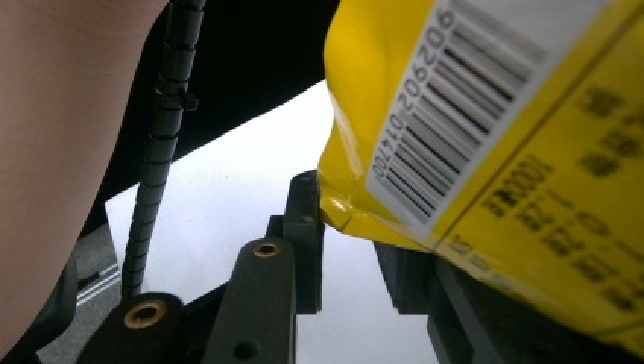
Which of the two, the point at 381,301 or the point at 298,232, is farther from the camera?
the point at 381,301

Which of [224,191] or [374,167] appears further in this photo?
[224,191]

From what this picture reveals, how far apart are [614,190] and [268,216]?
251 mm

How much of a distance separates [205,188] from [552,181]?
0.311m

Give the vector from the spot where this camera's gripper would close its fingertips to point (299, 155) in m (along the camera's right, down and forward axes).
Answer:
(-0.030, -0.032, 0.212)

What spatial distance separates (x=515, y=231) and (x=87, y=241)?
1472mm

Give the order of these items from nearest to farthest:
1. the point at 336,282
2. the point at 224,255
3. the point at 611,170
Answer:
1. the point at 611,170
2. the point at 336,282
3. the point at 224,255

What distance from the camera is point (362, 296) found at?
218 millimetres

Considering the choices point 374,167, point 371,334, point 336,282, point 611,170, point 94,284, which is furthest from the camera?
point 94,284

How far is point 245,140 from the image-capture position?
0.359 metres

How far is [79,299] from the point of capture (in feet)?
3.554

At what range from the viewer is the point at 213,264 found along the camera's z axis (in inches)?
10.23

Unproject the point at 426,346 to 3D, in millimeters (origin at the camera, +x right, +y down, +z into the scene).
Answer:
(60, 95, 190)

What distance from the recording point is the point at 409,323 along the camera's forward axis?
20.0cm

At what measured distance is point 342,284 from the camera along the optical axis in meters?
0.226

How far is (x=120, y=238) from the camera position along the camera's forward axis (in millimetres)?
298

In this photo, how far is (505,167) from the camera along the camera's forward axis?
0.048 metres

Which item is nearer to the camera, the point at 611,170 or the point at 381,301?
the point at 611,170

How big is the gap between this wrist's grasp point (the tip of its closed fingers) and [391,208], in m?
0.041

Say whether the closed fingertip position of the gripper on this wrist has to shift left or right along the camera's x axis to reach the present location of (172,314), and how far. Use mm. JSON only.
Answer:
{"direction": "left", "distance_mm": 36}

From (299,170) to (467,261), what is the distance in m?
0.254

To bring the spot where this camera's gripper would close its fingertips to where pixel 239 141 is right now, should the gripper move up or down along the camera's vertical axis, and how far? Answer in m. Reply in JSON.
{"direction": "up", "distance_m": 0.050}

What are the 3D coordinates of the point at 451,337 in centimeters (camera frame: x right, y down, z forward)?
(2.9, 3.5, 7.3)

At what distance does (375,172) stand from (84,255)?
1.455 meters

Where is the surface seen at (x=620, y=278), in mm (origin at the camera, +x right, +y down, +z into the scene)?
(49, 16, 54)

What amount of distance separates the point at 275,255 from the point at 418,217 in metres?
0.031

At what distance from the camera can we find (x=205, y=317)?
0.218 ft
